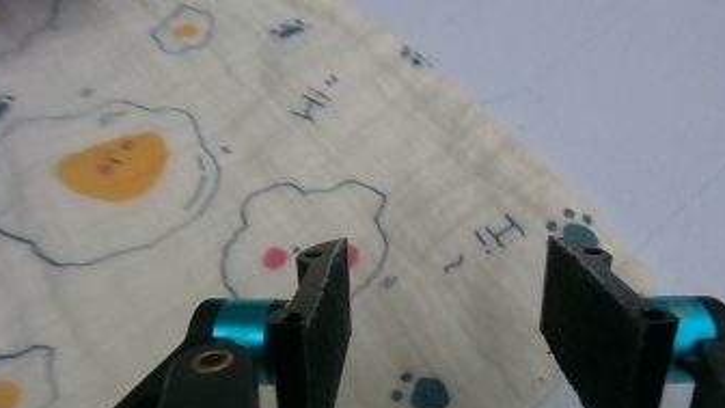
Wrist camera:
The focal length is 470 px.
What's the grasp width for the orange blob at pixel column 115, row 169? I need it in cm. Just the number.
3.7
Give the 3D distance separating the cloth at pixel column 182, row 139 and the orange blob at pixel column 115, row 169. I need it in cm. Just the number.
2.6
